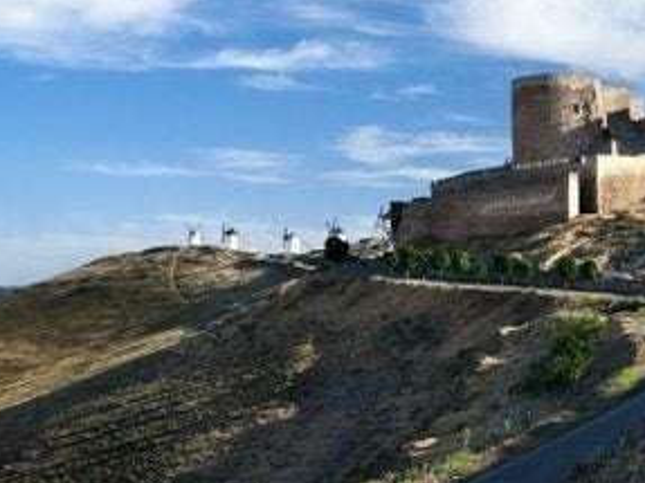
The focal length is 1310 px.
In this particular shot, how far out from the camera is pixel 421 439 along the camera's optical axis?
32.3 meters

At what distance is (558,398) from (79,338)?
160ft

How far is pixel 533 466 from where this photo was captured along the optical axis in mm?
23379

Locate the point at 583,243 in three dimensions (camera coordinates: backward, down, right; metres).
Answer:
(-60.61, 0.10, 12.18)

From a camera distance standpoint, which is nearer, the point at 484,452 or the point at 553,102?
the point at 484,452

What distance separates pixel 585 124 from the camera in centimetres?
7549

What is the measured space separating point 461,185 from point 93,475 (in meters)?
37.8

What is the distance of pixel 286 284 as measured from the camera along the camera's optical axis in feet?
219

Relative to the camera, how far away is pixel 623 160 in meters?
68.0

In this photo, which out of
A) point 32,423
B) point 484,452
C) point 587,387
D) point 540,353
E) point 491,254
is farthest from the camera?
point 491,254

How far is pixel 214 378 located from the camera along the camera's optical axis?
4930cm

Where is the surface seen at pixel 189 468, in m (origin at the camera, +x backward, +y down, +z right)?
(-36.27, 6.27, -3.65)

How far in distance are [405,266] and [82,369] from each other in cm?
1600

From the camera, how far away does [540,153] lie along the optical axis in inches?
2962

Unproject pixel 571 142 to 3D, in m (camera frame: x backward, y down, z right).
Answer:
(-74.76, -5.69, 14.35)

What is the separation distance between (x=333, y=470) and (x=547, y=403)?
5.61 m

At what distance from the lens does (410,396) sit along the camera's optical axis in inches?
1555

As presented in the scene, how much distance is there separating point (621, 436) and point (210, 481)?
14.6m

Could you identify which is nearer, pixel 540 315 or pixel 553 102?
pixel 540 315

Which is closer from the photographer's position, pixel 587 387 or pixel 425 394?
pixel 587 387

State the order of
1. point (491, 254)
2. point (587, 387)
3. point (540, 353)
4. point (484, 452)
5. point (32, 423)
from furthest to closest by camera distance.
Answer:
point (491, 254)
point (32, 423)
point (540, 353)
point (587, 387)
point (484, 452)

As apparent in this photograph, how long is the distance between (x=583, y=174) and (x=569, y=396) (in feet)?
123

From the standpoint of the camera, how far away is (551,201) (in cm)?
6584
